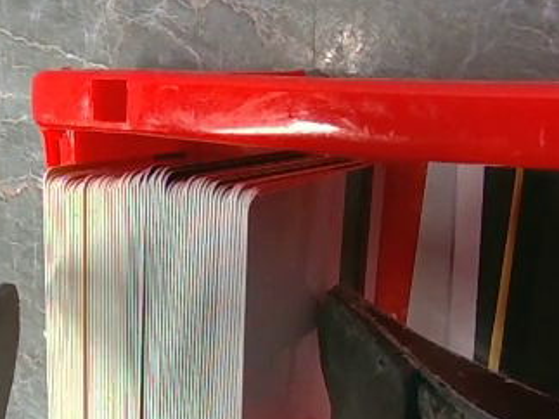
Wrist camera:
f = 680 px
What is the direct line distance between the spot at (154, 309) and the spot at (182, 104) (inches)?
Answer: Somewhere around 2.1 in.
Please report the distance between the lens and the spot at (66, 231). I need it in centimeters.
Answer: That's 14.7 cm.
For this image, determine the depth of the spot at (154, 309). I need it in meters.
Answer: Around 0.142 m.
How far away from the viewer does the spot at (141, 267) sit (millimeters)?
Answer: Maybe 141 mm.
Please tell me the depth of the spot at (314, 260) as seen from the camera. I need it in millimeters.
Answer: Depth: 147 mm.
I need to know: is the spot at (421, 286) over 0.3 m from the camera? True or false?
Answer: false
